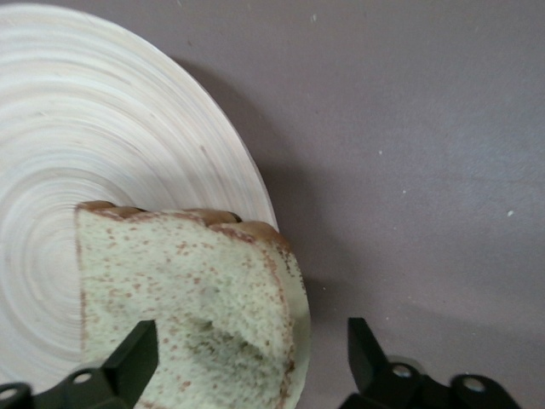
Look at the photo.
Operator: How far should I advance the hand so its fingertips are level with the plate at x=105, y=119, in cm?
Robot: 3.6cm
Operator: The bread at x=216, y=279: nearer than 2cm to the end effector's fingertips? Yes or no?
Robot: no
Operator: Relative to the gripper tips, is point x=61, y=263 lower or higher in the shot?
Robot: higher
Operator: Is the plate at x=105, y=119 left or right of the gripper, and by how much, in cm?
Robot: left 8.5cm
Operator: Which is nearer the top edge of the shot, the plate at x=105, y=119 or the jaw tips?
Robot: the plate at x=105, y=119
